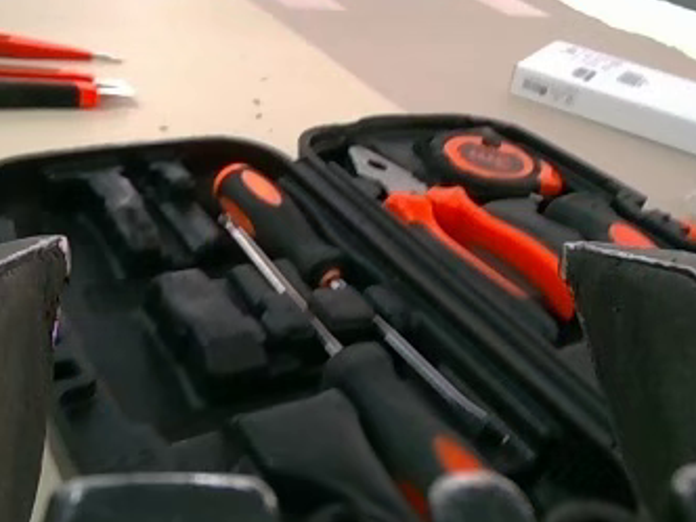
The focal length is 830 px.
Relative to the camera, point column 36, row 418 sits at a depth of 9 cm.
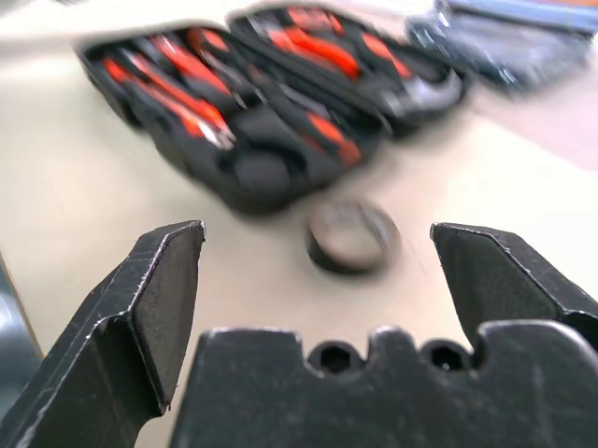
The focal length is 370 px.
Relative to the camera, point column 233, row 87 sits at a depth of 29 cm.
